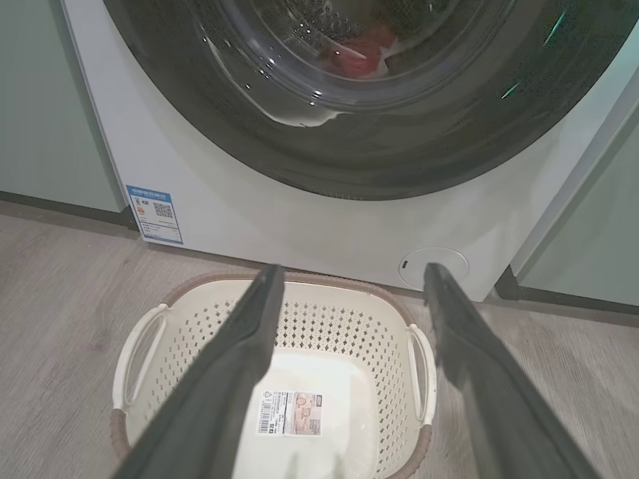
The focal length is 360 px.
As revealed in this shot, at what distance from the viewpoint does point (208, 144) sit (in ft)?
1.609

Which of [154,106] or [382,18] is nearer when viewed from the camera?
[382,18]

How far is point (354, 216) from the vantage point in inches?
20.90

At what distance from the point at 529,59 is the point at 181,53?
1.136ft

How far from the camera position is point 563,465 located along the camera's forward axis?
5.0 cm

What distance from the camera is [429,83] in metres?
0.381

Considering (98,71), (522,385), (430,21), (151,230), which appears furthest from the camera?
(151,230)

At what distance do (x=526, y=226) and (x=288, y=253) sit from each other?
37.2cm

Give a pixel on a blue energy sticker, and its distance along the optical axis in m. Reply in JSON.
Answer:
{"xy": [153, 214], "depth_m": 0.615}

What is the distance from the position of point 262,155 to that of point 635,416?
2.272 feet

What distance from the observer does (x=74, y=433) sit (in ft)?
1.555

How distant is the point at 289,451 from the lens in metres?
0.457

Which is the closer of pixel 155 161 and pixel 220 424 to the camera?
pixel 220 424

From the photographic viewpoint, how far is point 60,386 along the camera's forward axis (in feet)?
1.698

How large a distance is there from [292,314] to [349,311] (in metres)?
0.080

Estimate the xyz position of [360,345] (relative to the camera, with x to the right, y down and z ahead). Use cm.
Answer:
(5.9, 15.2, 52.1)

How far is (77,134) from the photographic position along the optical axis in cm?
52.6

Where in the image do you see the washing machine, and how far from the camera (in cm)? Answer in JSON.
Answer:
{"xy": [227, 213], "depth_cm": 57.8}

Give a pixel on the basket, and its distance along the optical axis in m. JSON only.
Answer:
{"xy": [338, 324], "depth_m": 0.512}

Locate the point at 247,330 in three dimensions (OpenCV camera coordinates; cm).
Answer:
(-1.6, 2.1, 8.6)
